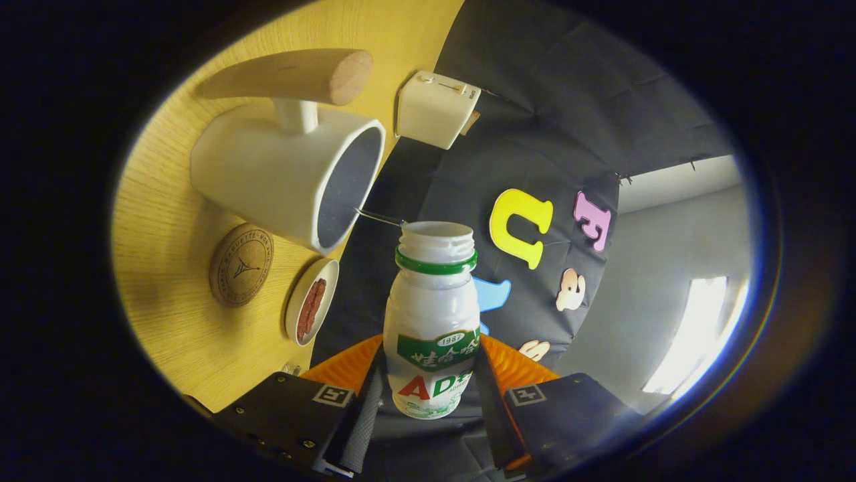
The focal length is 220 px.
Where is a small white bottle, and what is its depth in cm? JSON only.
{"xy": [432, 303], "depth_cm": 9.6}
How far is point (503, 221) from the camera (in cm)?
85.6
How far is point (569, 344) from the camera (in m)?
0.982
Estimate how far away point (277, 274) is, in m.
0.219
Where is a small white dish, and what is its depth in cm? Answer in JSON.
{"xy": [325, 266], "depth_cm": 32.9}
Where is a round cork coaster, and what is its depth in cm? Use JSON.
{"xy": [245, 253], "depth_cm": 13.5}
